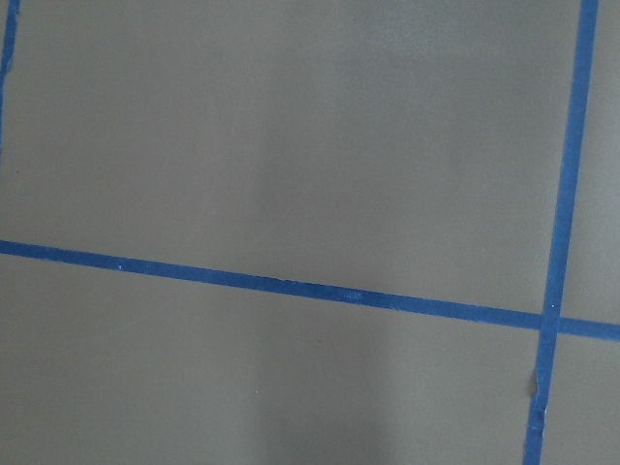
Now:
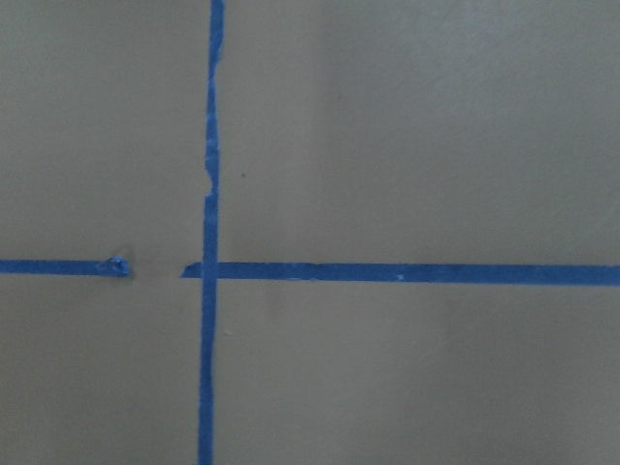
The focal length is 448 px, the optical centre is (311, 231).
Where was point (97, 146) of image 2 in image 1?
out of view
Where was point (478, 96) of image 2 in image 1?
[190, 138]
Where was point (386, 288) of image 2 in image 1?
[109, 273]
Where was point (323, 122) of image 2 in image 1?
[80, 138]
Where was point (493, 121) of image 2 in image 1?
[197, 159]
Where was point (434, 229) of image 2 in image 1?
[147, 234]
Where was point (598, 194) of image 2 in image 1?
[255, 224]
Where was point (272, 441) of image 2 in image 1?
[18, 377]
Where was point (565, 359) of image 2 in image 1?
[218, 338]
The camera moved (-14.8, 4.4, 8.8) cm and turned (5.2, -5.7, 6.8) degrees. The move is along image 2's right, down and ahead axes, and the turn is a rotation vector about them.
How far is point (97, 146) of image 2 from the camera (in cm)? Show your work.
In image 1: out of view, so can't triangulate
Depth ≈ 29.8 cm
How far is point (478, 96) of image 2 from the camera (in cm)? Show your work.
In image 1: (190, 138)
Lens distortion: small
With the camera's turn undone = (190, 138) rotated by (-5.2, 5.7, -6.8) degrees = (231, 193)
Shift in x = 231 − 478 = -247 px
Pixels from centre = 231 − 311 = -80 px
Depth = (focal length × move right − pixels from centre × move ahead) / shift = (448 × (-14.8) − (-80) × 8.8) / (-247) = (-6630.4 − (-704)) / (-247) = -5926.4 / (-247) = 24.0 cm
